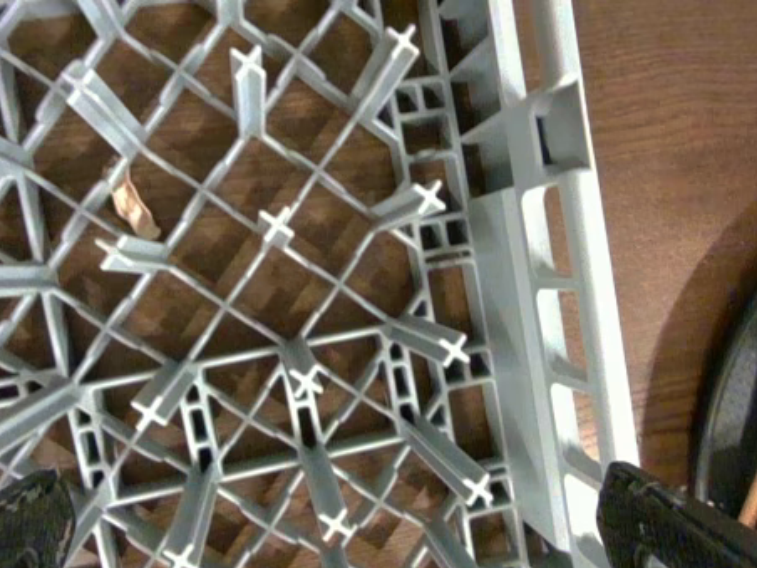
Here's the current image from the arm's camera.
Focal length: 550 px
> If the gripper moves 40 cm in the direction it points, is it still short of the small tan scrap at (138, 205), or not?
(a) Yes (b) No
b
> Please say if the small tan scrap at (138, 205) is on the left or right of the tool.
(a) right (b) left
b
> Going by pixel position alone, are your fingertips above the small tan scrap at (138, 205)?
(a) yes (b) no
b
